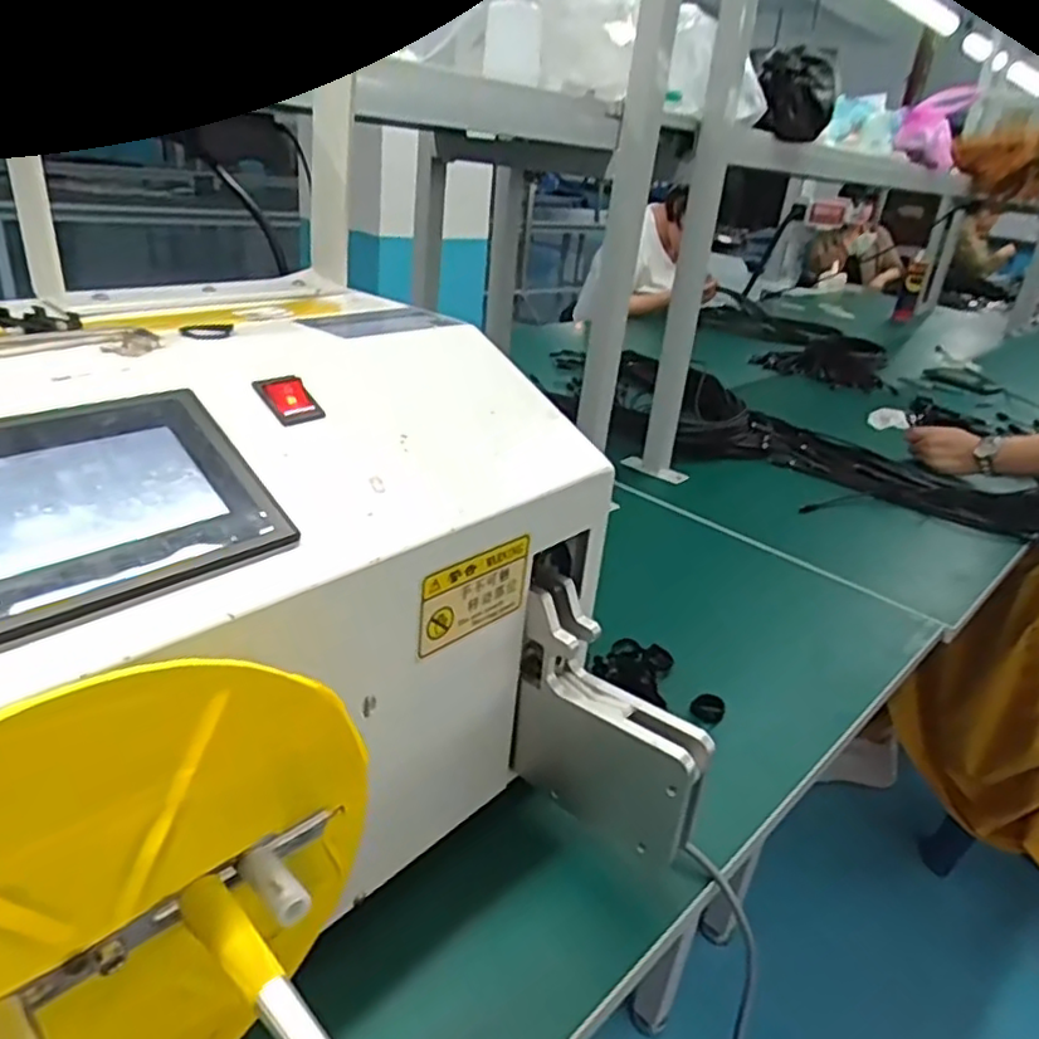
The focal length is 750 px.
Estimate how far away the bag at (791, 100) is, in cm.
107.2
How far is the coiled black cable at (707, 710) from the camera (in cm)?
63.3
